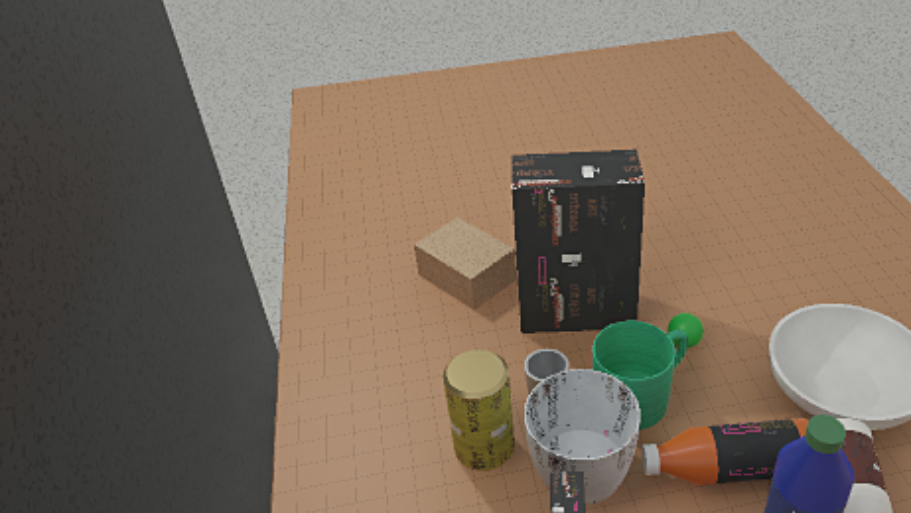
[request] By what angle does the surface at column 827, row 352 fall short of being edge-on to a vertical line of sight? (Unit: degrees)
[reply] about 64°
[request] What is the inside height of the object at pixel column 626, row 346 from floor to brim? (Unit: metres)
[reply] about 0.08 m
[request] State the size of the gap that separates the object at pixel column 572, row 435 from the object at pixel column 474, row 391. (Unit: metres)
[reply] about 0.02 m
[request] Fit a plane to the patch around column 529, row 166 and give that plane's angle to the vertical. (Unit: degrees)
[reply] about 90°
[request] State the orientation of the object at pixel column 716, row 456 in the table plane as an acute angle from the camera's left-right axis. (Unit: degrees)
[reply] about 0°
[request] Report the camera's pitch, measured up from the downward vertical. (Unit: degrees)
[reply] about 51°
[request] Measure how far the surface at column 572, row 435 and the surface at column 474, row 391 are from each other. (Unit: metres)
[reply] about 0.15 m
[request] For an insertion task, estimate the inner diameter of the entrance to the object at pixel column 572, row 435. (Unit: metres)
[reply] about 0.11 m
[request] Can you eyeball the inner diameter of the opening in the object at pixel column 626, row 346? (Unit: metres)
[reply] about 0.09 m
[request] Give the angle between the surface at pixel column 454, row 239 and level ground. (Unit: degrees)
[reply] about 0°
